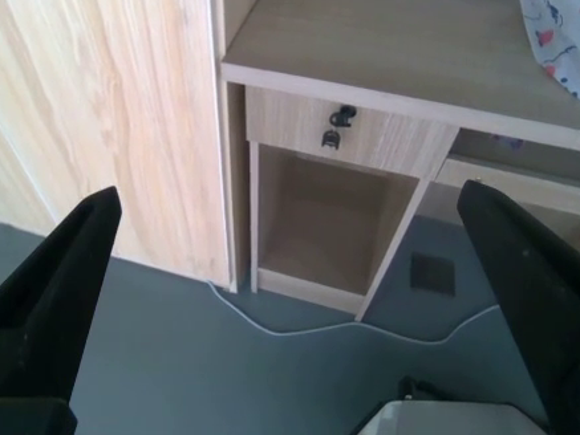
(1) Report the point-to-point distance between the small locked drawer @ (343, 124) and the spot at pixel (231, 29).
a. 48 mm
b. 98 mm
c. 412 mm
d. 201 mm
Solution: d
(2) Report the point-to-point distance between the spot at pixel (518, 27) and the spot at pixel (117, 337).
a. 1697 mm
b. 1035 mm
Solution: b
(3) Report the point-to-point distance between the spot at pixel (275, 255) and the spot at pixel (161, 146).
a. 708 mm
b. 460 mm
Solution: b
